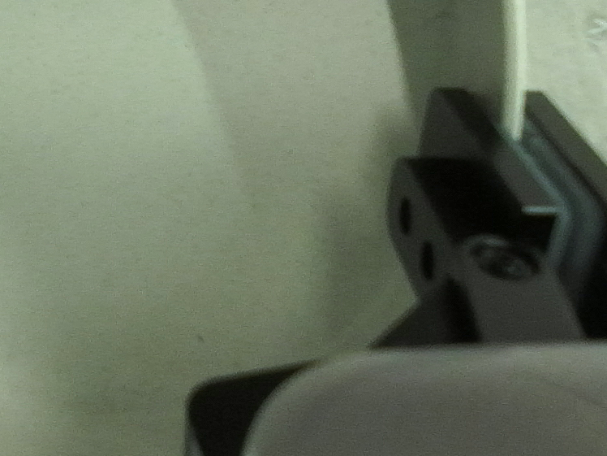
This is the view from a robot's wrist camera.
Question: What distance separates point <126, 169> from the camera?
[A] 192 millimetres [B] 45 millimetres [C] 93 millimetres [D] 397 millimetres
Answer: A

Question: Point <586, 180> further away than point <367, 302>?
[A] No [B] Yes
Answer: A

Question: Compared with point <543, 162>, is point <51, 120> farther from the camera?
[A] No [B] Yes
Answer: B

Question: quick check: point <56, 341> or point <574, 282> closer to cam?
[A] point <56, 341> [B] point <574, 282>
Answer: B

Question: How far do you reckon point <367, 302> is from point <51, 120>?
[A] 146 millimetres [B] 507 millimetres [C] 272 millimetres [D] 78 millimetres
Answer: D

